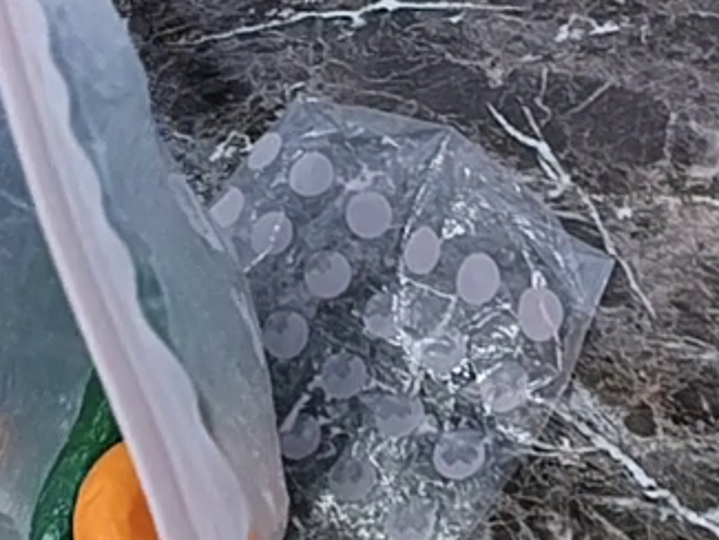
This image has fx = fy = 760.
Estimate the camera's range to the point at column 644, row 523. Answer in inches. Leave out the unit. 12.9
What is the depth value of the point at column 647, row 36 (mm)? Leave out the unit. 458
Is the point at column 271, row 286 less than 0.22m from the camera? No
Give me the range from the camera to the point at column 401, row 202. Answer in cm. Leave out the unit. 42.2
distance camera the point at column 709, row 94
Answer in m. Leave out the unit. 0.425
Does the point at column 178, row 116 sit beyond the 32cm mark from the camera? Yes
